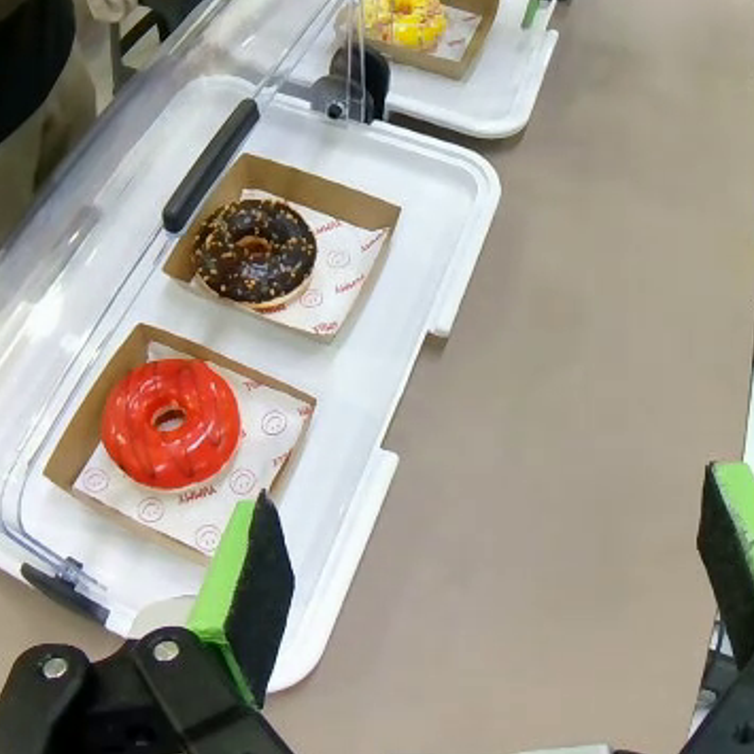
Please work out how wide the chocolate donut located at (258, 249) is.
~3.6 inches
